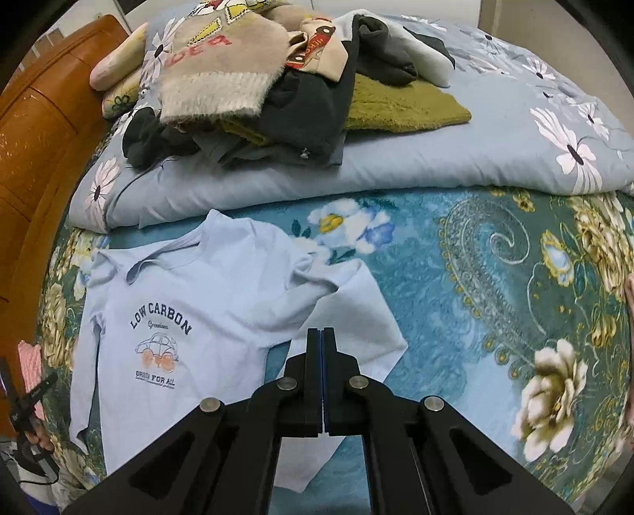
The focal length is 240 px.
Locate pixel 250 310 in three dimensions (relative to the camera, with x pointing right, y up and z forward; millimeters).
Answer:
(-70, -41, 252)

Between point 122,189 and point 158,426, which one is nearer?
point 158,426

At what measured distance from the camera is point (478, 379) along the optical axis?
19.6cm

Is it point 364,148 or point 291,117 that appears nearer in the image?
point 291,117

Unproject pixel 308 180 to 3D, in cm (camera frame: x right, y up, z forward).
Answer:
(-0.8, 10.9, 27.5)

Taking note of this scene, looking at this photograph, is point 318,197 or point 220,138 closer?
point 220,138

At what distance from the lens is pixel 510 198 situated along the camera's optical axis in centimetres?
25.7

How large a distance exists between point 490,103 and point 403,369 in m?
0.467

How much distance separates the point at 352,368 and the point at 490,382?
8.49 inches

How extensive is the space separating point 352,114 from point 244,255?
216 millimetres

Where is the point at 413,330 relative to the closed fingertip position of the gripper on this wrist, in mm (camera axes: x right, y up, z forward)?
(100, -24, 102)

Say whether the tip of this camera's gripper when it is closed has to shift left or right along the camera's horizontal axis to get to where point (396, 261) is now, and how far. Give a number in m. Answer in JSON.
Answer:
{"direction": "right", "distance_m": 0.089}

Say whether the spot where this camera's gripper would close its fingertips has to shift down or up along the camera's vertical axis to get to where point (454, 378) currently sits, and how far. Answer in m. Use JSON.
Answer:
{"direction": "down", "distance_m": 0.073}

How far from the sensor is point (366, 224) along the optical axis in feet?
0.920

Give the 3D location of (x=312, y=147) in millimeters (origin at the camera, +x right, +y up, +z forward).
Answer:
(-3, 128, 227)

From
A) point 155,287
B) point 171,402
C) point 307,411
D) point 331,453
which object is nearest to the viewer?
point 307,411

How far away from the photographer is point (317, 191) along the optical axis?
0.931 ft

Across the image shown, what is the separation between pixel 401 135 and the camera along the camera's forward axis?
26.5 centimetres

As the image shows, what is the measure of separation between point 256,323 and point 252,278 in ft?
0.205

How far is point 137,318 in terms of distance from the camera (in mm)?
283

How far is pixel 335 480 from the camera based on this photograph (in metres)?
0.183

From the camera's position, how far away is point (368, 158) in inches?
10.31

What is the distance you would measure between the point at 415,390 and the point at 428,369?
2.5 centimetres

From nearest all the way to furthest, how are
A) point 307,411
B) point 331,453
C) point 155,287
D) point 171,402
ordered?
point 307,411 < point 331,453 < point 171,402 < point 155,287

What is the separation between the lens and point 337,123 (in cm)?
22.7

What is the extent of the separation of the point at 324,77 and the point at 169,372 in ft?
1.330

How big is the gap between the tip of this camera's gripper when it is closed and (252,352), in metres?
0.137
